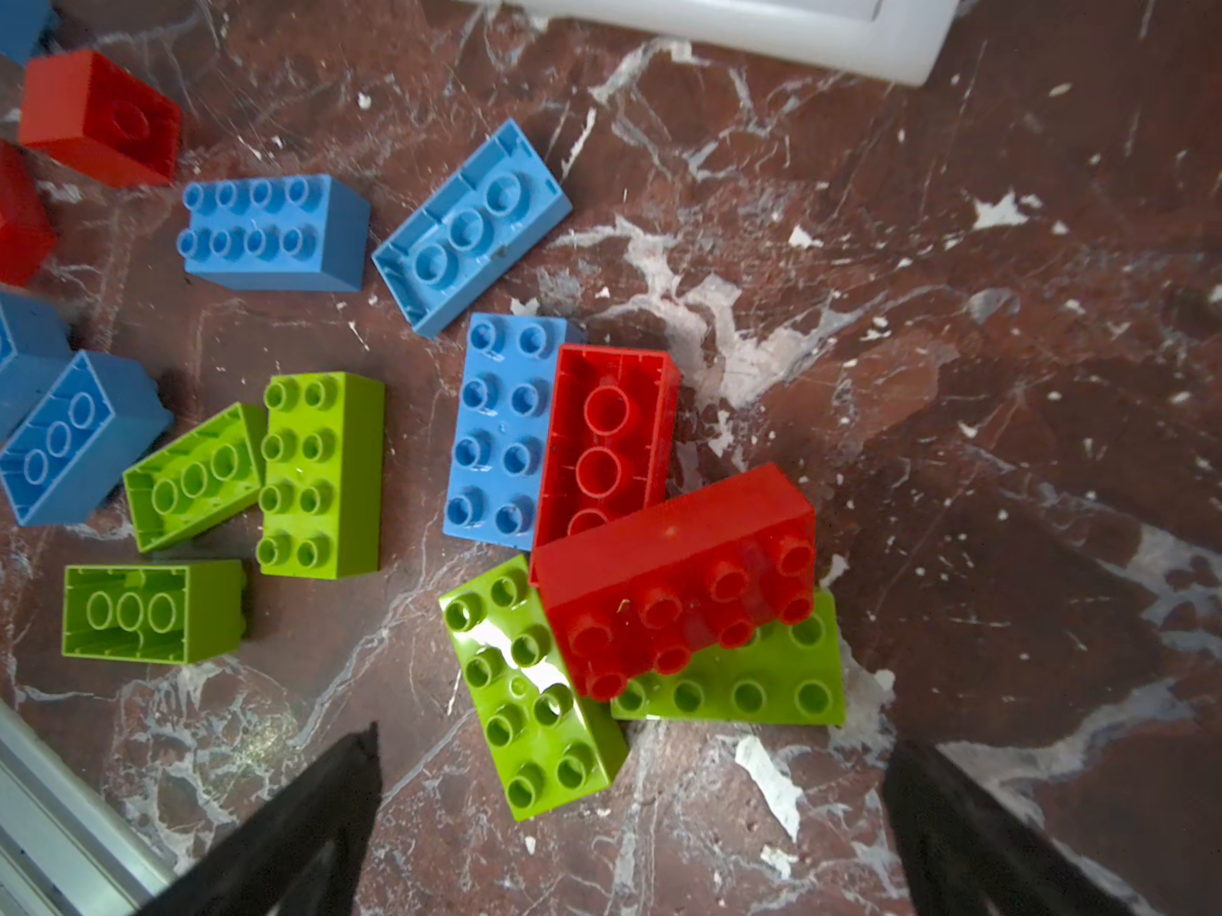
To lose sight of the blue lego at [94, 426] as quickly as possible by panning, which way should the camera go, left or right? Right.
If the camera wanted to lean toward the blue lego at [94, 426], which way would it lean, right or left? Left.
If fog creeps into the image from the top edge, which of the blue brick at [498, 205] or the blue lego at [94, 426] is swallowed first? The blue brick.
